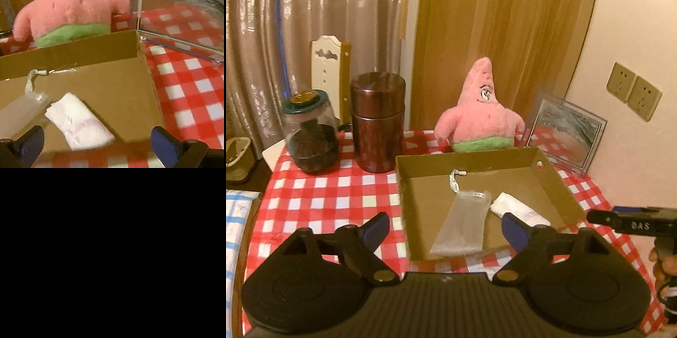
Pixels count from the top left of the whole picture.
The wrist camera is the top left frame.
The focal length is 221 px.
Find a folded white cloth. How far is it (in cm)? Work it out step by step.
Position in the image: (80, 121)
Edges: (65, 138), (93, 113)
Size in pixels = √((93 - 65)² + (138 - 113)²) = 38 px
True size ≈ 5.5 cm
Distance from the camera = focal length × true size / size in pixels = 221 × 5.5 / 38 = 32.0 cm
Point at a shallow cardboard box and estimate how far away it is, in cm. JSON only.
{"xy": [122, 43], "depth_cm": 39.8}
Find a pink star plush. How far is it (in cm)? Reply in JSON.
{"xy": [66, 5], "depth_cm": 37.5}
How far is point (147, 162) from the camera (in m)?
0.28
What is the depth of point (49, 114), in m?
0.33
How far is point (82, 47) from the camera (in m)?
0.40
